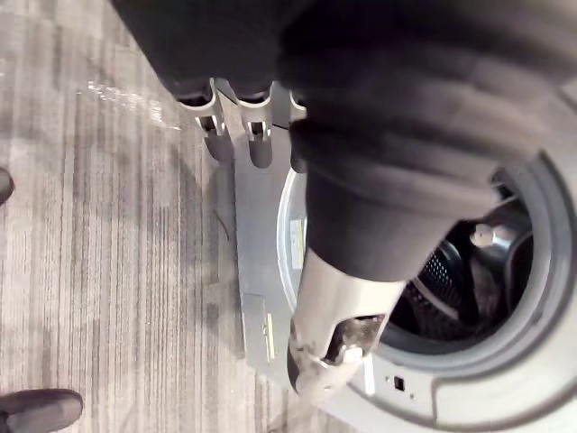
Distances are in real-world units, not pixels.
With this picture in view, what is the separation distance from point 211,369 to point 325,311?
0.573m

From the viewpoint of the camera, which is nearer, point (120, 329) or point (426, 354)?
point (426, 354)

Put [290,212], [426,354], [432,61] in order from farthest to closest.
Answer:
[290,212] > [426,354] > [432,61]

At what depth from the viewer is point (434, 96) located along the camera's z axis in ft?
0.213

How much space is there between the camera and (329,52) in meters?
0.056

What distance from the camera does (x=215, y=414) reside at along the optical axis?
0.602 meters

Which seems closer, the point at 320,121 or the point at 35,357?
the point at 320,121

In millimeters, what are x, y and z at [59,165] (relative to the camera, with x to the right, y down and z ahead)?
(-409, -103, 476)

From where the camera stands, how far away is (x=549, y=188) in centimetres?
23.9

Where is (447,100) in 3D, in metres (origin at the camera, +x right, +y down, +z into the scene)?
(0.037, -0.030, 0.066)

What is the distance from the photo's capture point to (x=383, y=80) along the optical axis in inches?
2.44

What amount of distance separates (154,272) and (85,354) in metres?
0.168

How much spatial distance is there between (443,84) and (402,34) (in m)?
0.015

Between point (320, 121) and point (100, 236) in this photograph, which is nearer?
point (320, 121)

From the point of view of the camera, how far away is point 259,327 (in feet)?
1.970

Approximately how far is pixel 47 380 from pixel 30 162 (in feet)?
1.167

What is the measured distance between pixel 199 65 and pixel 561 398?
36.3 cm

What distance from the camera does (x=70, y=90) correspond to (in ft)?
1.628

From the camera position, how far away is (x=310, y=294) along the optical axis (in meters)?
0.142

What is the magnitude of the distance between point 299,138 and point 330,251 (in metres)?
0.061

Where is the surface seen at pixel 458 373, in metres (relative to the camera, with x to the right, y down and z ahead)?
(0.179, 0.163, 0.299)

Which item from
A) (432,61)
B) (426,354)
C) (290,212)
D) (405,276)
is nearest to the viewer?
(432,61)

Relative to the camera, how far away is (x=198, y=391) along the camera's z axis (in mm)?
583
